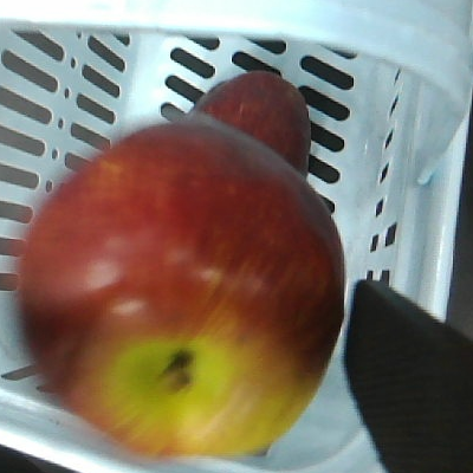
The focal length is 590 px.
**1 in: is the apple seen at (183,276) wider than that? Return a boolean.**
true

